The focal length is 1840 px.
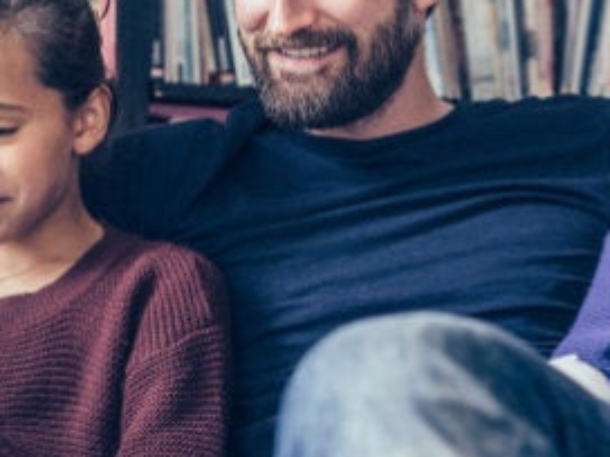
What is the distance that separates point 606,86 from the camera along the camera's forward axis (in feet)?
9.85

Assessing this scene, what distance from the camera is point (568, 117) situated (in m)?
1.71

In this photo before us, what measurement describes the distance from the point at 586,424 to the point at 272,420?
25.1 inches

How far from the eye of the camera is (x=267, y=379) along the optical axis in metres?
1.54

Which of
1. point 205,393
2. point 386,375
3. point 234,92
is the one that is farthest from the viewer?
point 234,92

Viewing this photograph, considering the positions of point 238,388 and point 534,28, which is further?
point 534,28

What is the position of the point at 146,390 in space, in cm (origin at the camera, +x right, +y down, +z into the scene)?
(-12, 13, 143)

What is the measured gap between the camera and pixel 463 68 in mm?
2888

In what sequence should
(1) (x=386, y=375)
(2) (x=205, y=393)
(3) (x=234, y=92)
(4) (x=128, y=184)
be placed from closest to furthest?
(1) (x=386, y=375), (2) (x=205, y=393), (4) (x=128, y=184), (3) (x=234, y=92)

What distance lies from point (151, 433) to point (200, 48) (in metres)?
1.38

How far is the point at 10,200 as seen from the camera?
1.55 meters

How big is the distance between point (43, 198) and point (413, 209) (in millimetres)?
323

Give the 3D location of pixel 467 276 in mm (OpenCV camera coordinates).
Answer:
(138, 41, 1567)

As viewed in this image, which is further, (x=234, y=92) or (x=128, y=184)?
(x=234, y=92)

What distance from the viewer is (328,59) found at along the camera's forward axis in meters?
1.69

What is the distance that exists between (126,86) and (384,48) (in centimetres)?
92

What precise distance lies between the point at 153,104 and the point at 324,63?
1.02 meters

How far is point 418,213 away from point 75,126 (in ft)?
1.03

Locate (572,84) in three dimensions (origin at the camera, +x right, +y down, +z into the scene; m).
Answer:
(0.44, -0.24, 3.00)

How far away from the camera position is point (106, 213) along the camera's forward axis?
1.70m

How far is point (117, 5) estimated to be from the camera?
8.49 ft

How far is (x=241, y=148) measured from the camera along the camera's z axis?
5.63ft
